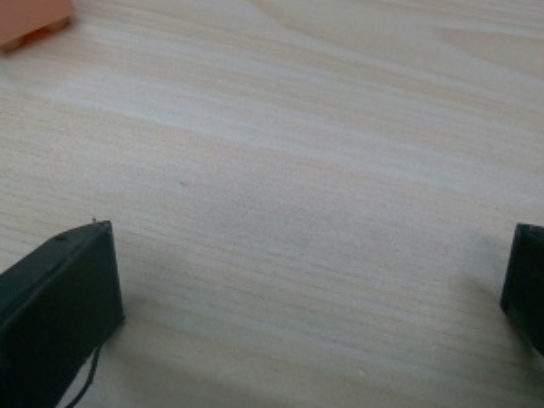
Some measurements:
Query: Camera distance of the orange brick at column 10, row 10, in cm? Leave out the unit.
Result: 12.7
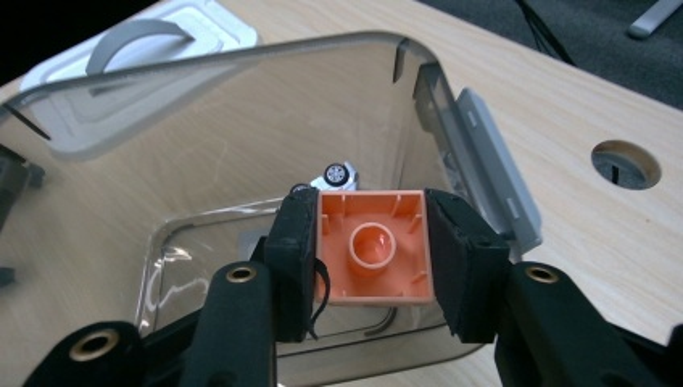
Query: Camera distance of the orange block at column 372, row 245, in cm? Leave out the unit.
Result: 9.7
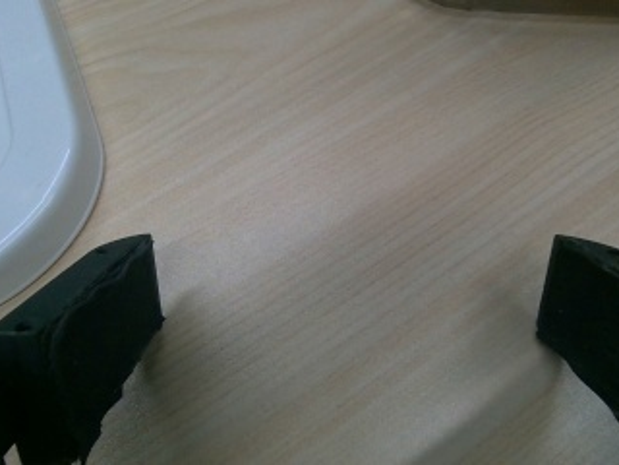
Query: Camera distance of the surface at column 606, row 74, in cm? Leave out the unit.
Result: 13.6
